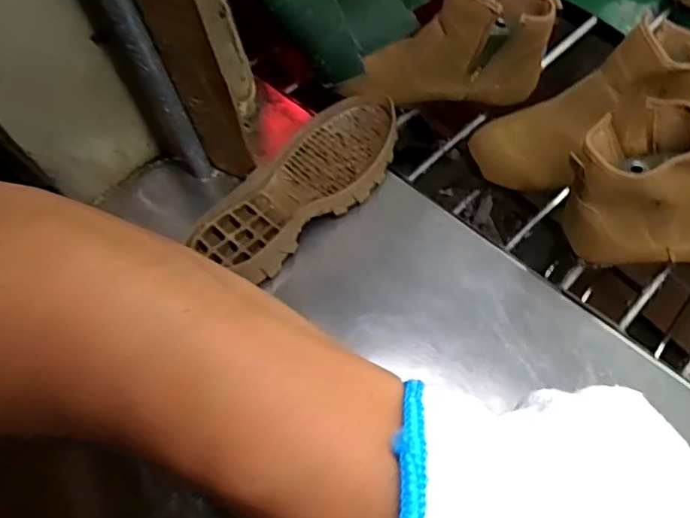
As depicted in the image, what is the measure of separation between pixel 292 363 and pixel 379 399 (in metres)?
0.032

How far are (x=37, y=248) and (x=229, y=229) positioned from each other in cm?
35.8

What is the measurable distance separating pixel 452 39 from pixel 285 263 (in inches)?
11.71

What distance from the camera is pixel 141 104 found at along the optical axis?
58.0cm

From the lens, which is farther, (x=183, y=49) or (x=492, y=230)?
(x=492, y=230)

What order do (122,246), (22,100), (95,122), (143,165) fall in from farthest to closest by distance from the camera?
1. (143,165)
2. (95,122)
3. (22,100)
4. (122,246)

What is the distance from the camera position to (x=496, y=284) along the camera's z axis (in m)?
0.534

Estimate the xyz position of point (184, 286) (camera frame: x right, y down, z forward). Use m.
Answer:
(-0.054, 0.009, 0.207)

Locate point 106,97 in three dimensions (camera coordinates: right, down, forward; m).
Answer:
(-0.214, -0.150, 0.552)

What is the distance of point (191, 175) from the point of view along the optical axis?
2.024 feet

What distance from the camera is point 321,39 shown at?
2.064 feet

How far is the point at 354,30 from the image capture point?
2.148 feet

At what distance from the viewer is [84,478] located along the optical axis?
965 mm

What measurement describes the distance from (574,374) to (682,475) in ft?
1.058

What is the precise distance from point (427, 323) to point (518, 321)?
0.084 metres

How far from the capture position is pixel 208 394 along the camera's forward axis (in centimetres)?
18.3

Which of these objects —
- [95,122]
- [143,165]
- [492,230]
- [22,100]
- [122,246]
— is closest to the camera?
[122,246]

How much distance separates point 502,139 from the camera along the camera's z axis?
57.1 cm

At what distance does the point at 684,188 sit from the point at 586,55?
371 millimetres

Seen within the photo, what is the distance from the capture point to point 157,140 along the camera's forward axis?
61.6 centimetres

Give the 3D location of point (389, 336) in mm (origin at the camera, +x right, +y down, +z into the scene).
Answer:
(42, 68, 511)
